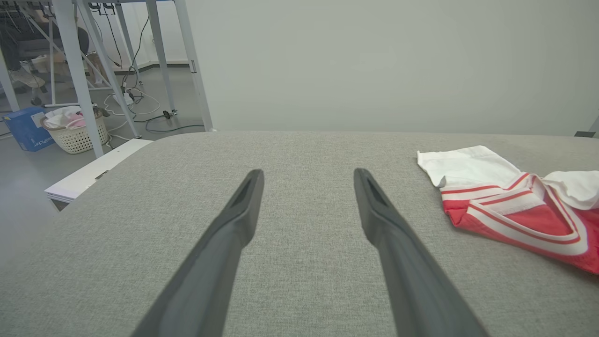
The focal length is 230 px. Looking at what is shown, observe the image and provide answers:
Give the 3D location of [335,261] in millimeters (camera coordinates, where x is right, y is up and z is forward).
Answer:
(34, -95, 214)

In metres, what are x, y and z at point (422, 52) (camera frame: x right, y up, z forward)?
(0.309, 0.270, 0.563)

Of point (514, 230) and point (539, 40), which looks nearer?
point (514, 230)

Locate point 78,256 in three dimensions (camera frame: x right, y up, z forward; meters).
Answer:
(-0.229, -0.099, 0.225)

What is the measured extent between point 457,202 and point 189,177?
0.347 meters

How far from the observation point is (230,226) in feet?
0.241

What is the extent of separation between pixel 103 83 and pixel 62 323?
2879 mm

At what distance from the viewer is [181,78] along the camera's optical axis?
7.740 feet

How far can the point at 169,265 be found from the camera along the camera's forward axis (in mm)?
215

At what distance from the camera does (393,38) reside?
552 mm

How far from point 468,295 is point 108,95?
2574 mm

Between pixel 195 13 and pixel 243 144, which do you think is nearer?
pixel 243 144

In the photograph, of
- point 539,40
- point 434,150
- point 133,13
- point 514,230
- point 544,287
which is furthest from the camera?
point 133,13

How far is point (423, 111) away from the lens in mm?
644

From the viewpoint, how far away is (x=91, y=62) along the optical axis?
1994mm

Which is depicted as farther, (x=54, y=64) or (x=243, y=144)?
(x=54, y=64)

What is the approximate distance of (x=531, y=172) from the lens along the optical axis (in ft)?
1.073

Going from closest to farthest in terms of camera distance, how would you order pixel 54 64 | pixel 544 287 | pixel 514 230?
pixel 544 287 < pixel 514 230 < pixel 54 64

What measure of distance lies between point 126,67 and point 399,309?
9.992 ft

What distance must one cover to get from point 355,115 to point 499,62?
0.376 m

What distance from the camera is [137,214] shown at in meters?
0.271

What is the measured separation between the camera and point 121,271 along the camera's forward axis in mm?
210

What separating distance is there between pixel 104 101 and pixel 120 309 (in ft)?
7.194
